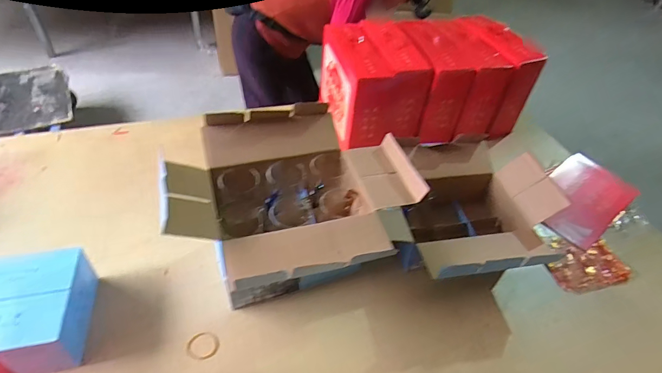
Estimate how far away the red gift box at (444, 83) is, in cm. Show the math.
Edge pixels: (426, 20), (449, 142)
True span ≈ 41.2 cm
Span in pixels = √((449 − 426)² + (142 − 20)²) = 124 px
Focal length ≈ 390 px
Distance from the camera = focal length × true span / span in pixels = 390 × 41.2 / 124 = 129.6 cm
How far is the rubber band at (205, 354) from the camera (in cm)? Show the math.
Edge pixels: (185, 345), (220, 345)
True span ≈ 6.8 cm
Span in pixels = 220 − 185 = 35 px
Distance from the camera = focal length × true span / span in pixels = 390 × 6.8 / 35 = 75.8 cm
